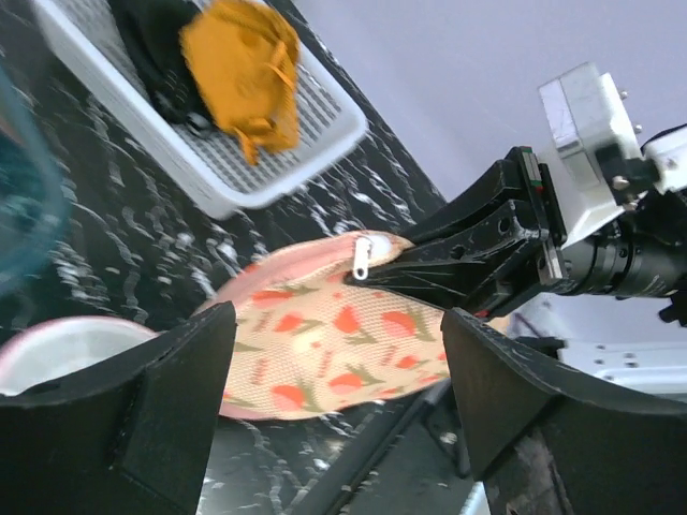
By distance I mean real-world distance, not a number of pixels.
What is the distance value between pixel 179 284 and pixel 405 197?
1.322 ft

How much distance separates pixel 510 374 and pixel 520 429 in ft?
0.035

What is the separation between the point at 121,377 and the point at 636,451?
85 mm

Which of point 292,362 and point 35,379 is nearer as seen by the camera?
point 292,362

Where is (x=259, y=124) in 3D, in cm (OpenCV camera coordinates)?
(-10.7, -17.1, 52.3)

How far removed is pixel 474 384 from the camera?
0.112m

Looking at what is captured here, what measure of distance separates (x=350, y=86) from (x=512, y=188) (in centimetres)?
61.9

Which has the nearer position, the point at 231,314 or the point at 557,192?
the point at 231,314

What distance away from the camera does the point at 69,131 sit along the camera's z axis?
0.444m

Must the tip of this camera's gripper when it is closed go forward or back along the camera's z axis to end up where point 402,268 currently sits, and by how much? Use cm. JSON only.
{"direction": "forward", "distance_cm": 10.9}

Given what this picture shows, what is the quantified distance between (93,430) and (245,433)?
0.373m

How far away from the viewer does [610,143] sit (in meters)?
0.162

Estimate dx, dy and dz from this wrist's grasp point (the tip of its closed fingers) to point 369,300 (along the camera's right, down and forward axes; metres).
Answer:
(0.019, 0.008, 0.143)

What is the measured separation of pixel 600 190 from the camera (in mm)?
184

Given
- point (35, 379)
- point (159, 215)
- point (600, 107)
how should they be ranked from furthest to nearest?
1. point (159, 215)
2. point (35, 379)
3. point (600, 107)

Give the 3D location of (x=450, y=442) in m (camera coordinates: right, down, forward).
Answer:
(0.132, 0.227, 0.522)

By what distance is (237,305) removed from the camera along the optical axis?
0.217m

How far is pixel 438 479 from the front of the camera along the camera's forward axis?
49.3cm

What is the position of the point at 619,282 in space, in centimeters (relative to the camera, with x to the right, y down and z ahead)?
(16.4, 1.3, 24.7)

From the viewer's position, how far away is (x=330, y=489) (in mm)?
430

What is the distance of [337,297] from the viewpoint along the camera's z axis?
284mm

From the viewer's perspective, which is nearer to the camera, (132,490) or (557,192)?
(132,490)

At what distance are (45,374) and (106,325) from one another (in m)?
0.056

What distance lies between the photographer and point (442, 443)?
0.515 m

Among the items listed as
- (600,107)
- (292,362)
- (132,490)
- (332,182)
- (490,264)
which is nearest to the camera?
(132,490)

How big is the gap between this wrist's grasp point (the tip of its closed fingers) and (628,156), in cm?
13.0

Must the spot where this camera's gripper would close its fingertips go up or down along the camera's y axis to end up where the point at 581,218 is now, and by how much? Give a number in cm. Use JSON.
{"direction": "up", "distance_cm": 4.0}
